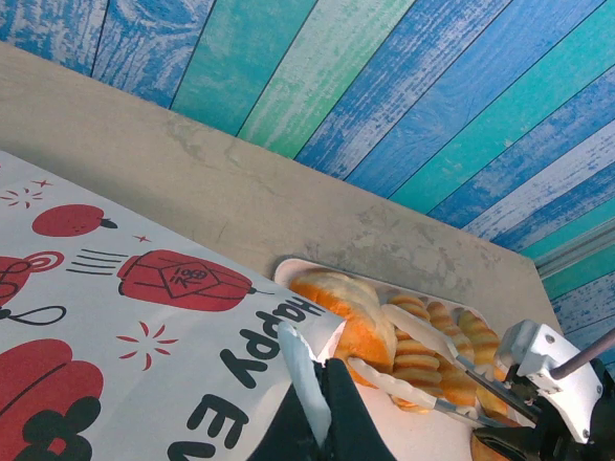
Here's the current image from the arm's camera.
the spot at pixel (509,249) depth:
34 inches
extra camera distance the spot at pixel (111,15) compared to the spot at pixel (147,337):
11 inches
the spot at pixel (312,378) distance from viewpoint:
3 inches
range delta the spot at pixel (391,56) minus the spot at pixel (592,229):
-13 inches
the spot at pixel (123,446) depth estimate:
5 inches
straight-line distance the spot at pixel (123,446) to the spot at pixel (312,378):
3 inches
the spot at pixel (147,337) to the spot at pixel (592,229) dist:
37 inches
